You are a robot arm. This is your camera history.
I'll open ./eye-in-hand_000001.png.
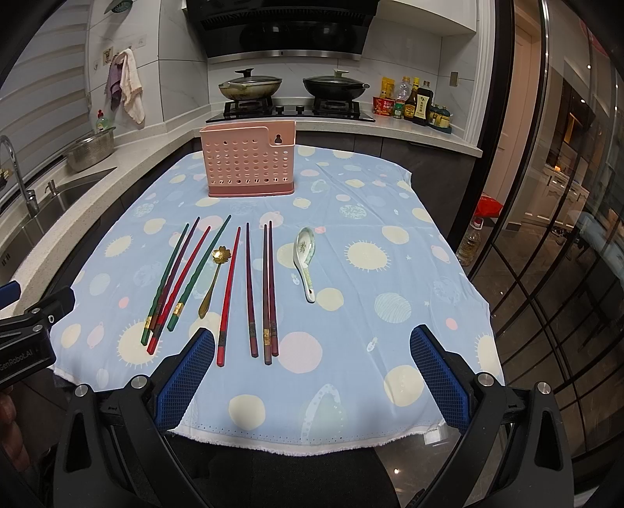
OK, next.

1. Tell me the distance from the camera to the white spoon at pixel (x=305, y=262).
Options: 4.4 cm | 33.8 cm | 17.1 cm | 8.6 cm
33.8 cm
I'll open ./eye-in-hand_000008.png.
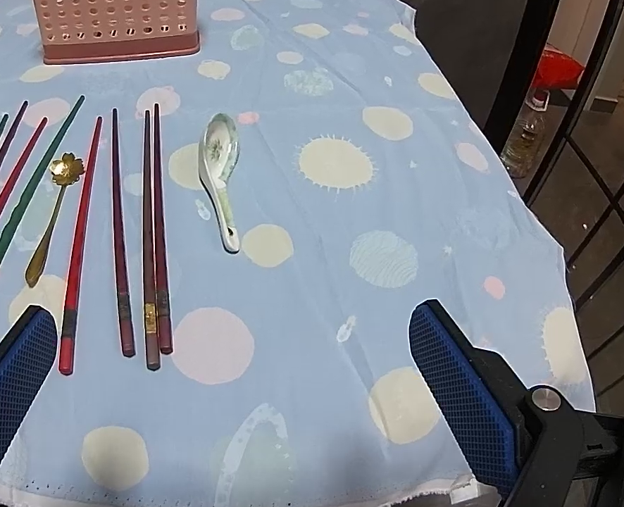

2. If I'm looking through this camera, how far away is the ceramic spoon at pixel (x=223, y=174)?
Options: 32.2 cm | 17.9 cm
32.2 cm
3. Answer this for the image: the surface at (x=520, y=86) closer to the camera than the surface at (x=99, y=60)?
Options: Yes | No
No
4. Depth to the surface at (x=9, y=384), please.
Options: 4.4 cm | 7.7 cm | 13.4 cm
7.7 cm
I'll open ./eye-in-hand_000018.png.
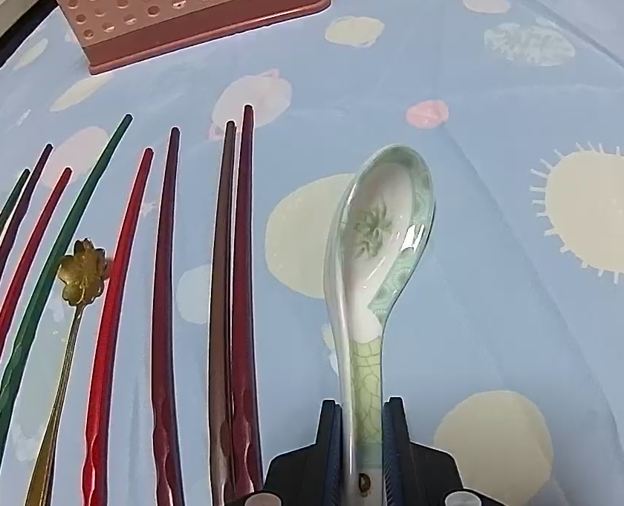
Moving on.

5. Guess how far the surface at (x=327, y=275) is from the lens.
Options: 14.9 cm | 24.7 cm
14.9 cm
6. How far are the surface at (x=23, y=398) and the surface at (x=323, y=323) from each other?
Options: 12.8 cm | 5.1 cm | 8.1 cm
12.8 cm
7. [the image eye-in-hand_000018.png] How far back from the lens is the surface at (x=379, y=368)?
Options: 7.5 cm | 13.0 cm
13.0 cm
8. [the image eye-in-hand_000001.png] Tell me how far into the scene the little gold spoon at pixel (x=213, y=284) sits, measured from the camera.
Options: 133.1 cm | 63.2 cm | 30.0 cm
30.0 cm
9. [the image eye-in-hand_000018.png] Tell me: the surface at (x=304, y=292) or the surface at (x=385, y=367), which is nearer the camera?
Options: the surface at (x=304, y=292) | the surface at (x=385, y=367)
the surface at (x=385, y=367)
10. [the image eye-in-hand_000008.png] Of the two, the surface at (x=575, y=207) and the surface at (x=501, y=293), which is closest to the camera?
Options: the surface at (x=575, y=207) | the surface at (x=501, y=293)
the surface at (x=501, y=293)
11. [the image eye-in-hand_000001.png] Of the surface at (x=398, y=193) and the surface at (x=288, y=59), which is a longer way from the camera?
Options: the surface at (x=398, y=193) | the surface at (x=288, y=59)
the surface at (x=288, y=59)
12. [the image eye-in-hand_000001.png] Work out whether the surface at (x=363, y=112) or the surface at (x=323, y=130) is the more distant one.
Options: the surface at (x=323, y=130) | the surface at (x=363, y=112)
the surface at (x=363, y=112)
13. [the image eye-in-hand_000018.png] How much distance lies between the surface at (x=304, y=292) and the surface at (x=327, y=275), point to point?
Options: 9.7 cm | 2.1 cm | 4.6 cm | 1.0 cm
1.0 cm
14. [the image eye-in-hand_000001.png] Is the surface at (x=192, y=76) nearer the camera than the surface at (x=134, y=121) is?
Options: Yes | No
No
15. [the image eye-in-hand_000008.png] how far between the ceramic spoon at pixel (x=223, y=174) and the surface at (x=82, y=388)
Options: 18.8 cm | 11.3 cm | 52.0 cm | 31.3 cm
18.8 cm
